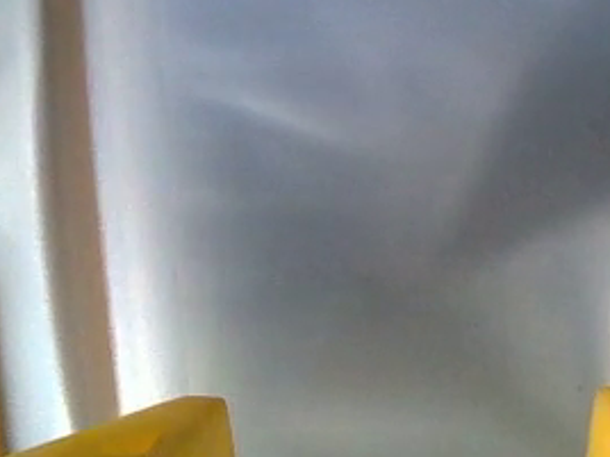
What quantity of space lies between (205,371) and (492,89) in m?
0.046

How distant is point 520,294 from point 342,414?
0.024m

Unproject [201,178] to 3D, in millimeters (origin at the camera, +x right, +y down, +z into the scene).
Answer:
(-11, -6, 101)

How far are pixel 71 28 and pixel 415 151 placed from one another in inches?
1.81

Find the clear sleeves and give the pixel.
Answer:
(390, 126)

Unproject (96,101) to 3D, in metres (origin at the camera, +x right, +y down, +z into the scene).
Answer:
(-0.024, -0.015, 0.107)

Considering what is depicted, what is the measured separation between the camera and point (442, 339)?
95 mm

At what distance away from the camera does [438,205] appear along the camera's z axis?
9.2 cm

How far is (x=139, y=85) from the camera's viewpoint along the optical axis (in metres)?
0.102

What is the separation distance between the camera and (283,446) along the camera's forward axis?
0.342 feet

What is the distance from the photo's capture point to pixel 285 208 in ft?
0.321

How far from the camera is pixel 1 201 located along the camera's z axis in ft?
0.381

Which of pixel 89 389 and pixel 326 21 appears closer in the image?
pixel 326 21

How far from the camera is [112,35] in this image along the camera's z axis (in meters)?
0.103

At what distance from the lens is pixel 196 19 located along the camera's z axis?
0.317 ft

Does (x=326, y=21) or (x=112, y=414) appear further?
(x=112, y=414)
